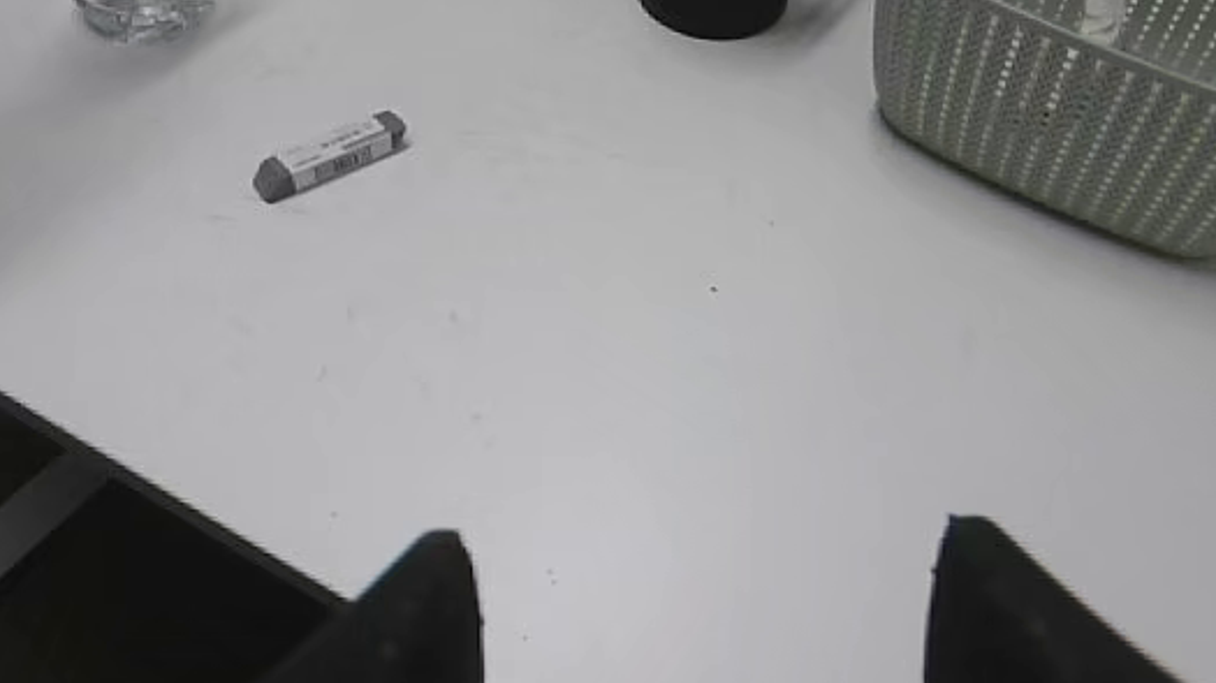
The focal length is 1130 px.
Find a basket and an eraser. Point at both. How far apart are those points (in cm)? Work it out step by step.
Basket: pixel (1163, 116), depth ≈ 42.4 cm
Eraser: pixel (297, 170), depth ≈ 45.1 cm
Difference in the image plane ≈ 33.2 cm
Depth difference = 45.1 - 42.4 = 2.7 cm
Total distance = √(difference in the image plane² + depth difference²) = √(33.2² + 2.7²) = 33.3 cm
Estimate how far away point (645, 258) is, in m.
0.45
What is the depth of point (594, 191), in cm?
47.3
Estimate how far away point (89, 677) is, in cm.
101.2
